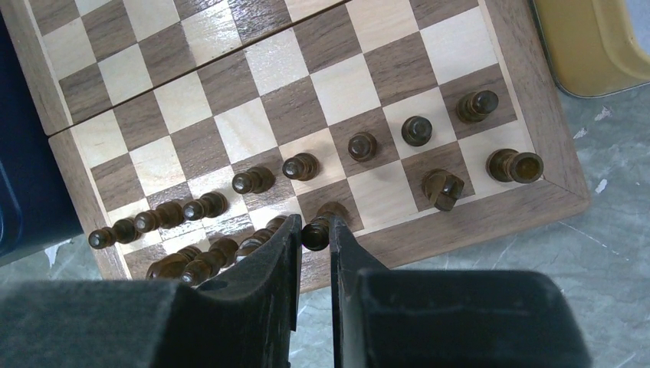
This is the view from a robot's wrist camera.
Q: How much lateral travel brings the tool tip in line with the board @ <380, 63>? Answer in centimetres.
A: right 3.1
Q: Measured only along the gripper's pointing direction, how far away from the fingertips is the board @ <380, 63>? Answer in centimetres.
A: 7.9
